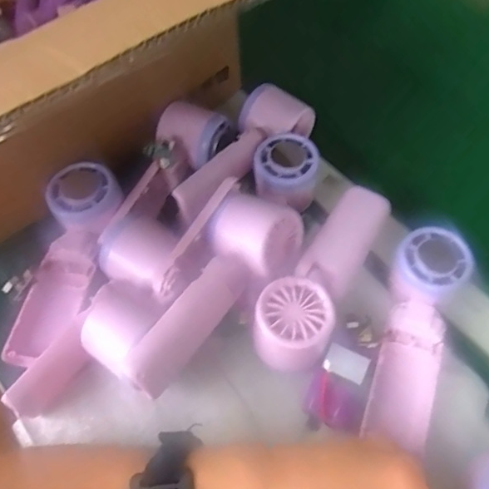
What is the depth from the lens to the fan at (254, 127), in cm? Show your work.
Opposite edges: (171, 194), (299, 99)
Actual size parallel to the image plane ≈ 14.7 cm
Size in the image = sqrt((299 - 171)^2 + (194 - 99)^2) = 159 px
Focal length ≈ 490 px
Depth = focal length * actual size / size in the image = 490 * 14.7 / 159 = 45.3 cm
